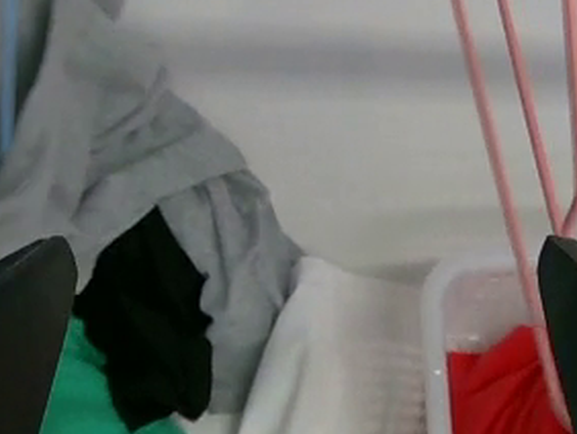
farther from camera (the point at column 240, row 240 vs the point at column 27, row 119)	the point at column 240, row 240
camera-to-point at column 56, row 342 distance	14.4 centimeters
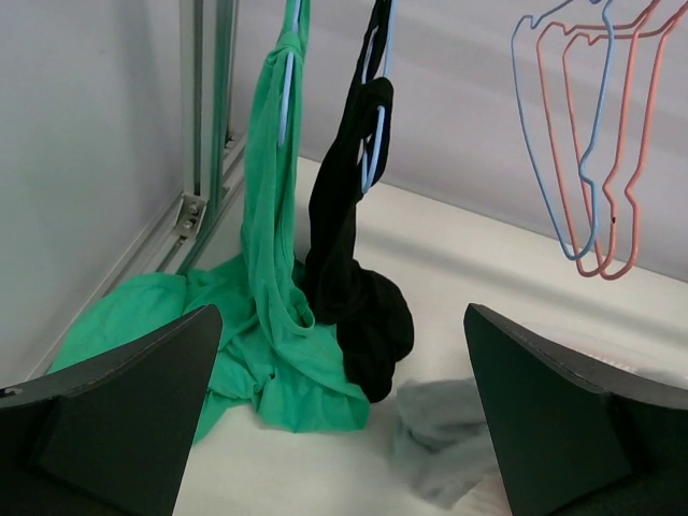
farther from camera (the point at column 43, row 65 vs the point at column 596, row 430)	the point at column 43, row 65
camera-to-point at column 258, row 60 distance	74.0 centimeters
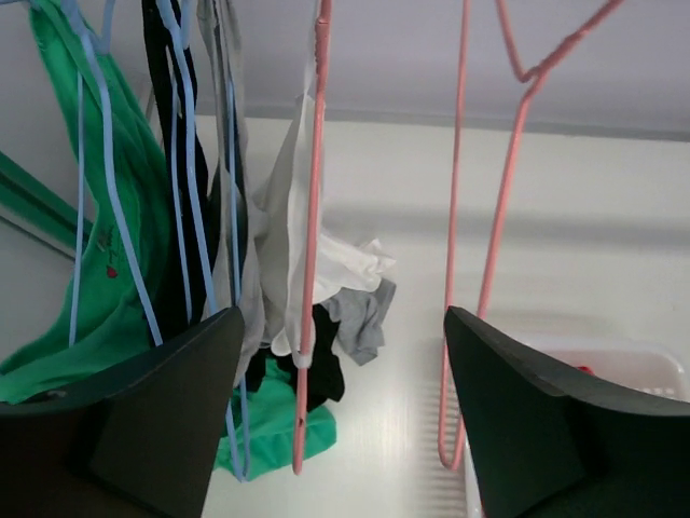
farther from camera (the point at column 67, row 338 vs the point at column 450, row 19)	the point at column 450, row 19
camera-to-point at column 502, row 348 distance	10.2 centimeters
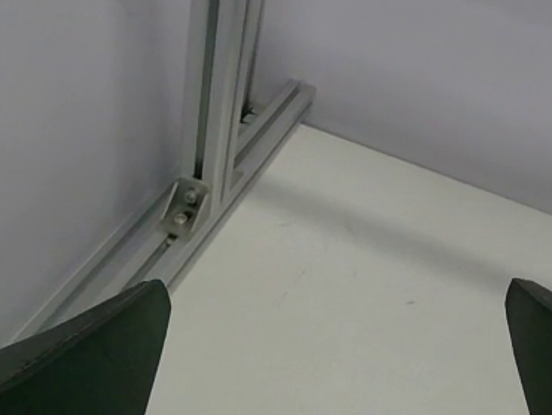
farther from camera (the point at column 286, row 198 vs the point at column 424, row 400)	the point at column 286, row 198
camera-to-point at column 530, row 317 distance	12.7 centimeters
